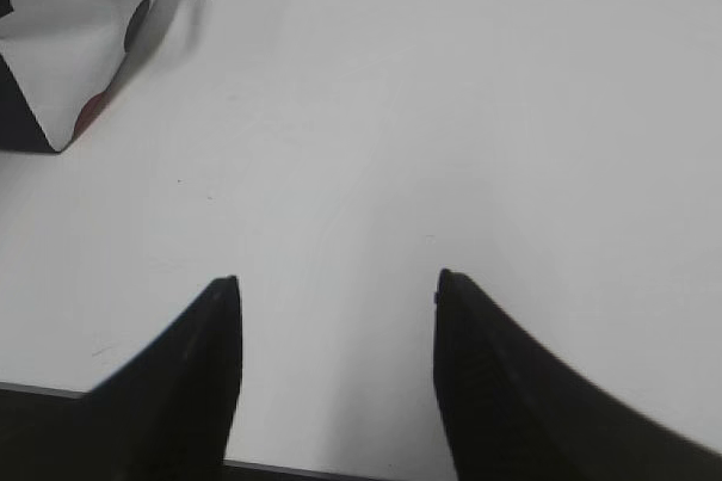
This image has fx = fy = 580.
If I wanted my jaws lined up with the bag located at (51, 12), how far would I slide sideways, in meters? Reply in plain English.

It's 0.186 m left.

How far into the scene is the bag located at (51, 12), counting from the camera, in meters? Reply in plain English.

Roughly 0.397 m from the viewpoint.

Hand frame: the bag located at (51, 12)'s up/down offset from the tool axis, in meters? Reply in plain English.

Should be 0.020 m up.

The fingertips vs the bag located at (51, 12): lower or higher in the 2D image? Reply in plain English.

The fingertips are lower in the 2D image.

